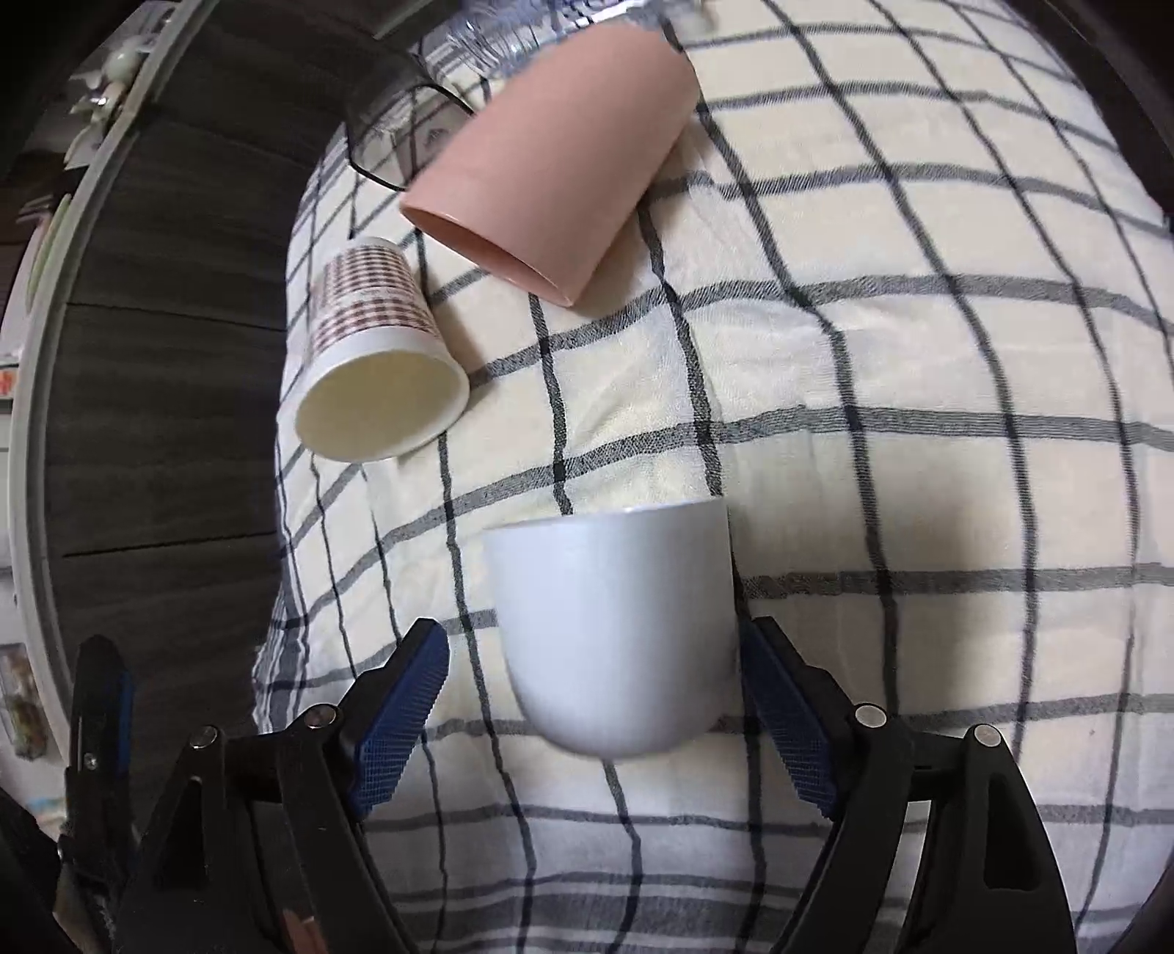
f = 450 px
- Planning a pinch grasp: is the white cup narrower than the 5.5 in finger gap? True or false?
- True
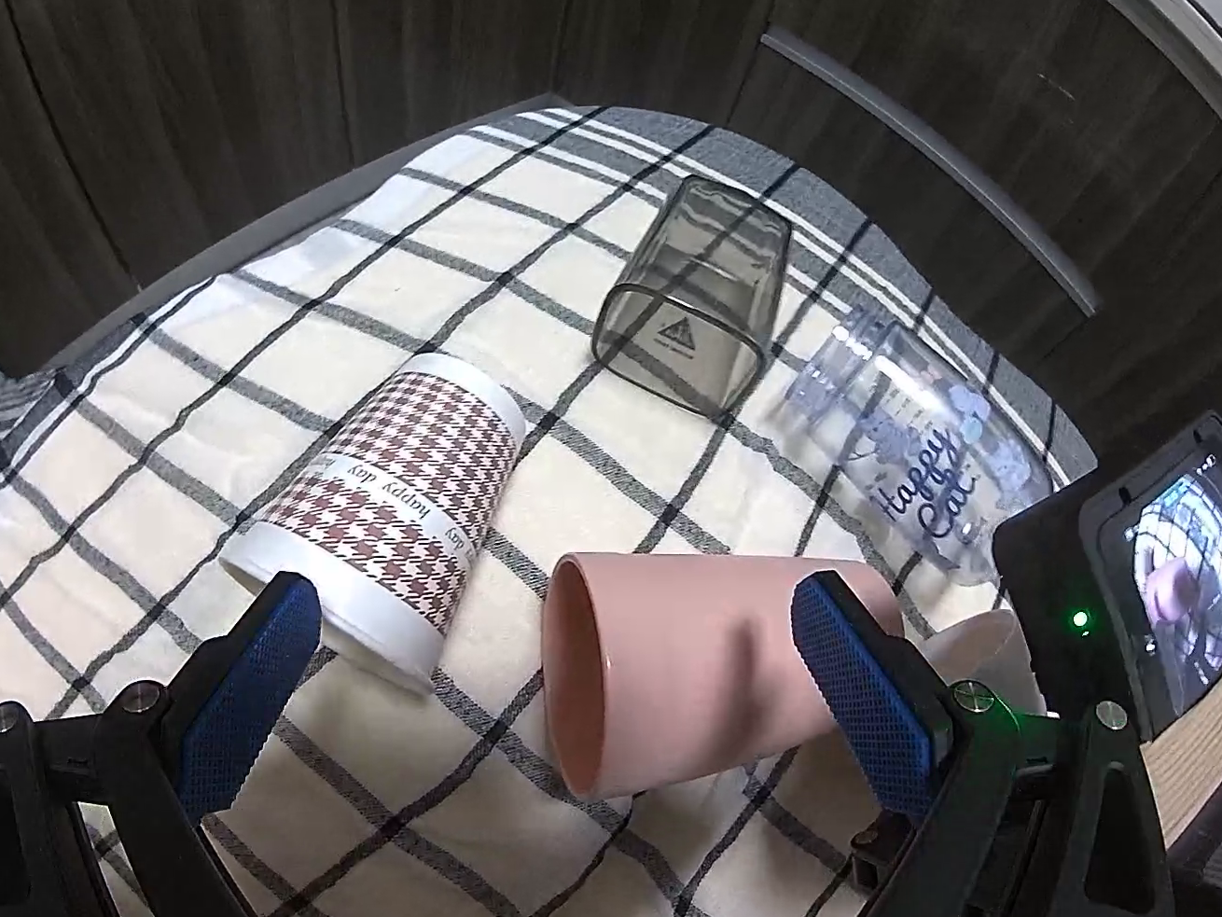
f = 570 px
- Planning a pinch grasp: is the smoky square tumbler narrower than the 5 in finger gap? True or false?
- True
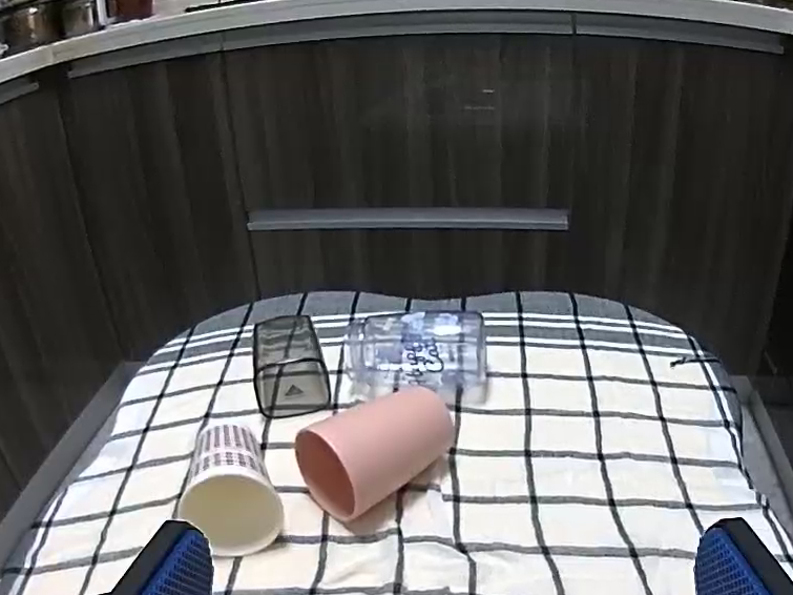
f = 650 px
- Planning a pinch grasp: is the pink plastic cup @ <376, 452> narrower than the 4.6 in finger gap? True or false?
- True
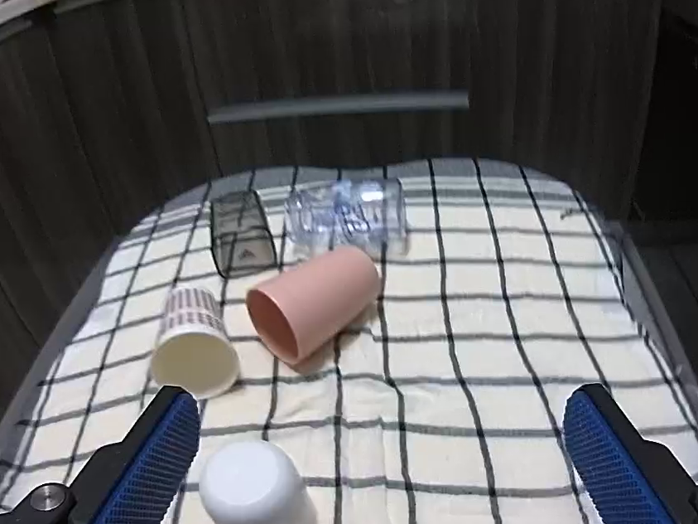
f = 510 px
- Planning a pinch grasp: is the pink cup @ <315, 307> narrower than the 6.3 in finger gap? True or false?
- True
